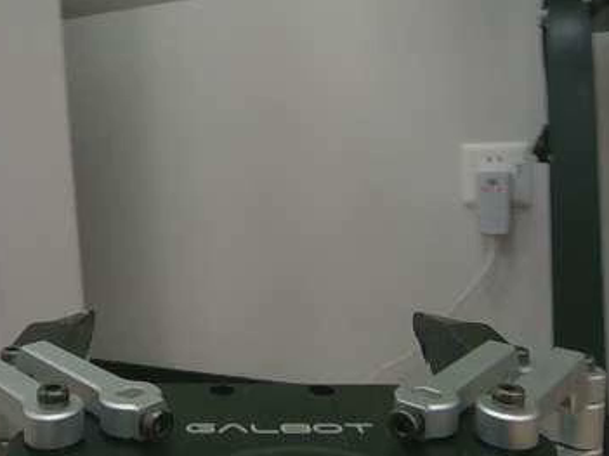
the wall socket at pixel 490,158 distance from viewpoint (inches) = 37.5
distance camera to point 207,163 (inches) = 43.6
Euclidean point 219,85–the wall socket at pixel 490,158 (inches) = 16.8
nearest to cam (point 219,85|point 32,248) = point 32,248
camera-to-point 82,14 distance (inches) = 44.8
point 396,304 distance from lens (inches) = 41.1
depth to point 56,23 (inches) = 33.7
